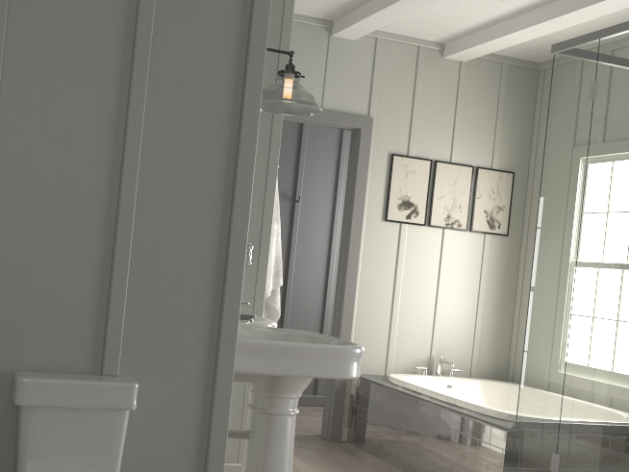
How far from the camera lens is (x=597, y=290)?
388 centimetres

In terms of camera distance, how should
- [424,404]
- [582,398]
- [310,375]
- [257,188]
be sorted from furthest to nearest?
1. [424,404]
2. [257,188]
3. [582,398]
4. [310,375]

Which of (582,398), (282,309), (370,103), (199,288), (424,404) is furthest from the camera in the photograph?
(282,309)

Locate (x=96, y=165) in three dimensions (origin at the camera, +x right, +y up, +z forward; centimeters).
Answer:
(-61, 20, 235)

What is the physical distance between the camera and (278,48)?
446 cm

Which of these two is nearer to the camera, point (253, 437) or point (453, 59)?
point (253, 437)

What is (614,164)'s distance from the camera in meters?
3.89

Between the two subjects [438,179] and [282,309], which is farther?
[282,309]

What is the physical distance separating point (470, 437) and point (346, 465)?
2.87 feet

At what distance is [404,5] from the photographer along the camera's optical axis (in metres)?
4.95

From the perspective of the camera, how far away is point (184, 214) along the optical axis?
8.04ft

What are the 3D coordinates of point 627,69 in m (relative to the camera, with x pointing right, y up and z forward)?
(1.35, 0.72, 3.88)

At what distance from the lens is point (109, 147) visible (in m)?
2.36

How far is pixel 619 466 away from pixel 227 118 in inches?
90.7

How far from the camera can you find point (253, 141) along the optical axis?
252 centimetres

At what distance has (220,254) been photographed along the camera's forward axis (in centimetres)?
249

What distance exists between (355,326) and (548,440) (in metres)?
1.95

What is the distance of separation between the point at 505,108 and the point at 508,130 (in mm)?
158

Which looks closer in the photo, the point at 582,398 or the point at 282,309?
the point at 582,398

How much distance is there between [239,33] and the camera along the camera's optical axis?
2.51 meters

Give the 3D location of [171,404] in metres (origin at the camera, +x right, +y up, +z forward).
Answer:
(-0.42, -0.49, 2.44)

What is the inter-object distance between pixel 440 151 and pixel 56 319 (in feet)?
13.6

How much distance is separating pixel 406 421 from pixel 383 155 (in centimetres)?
183
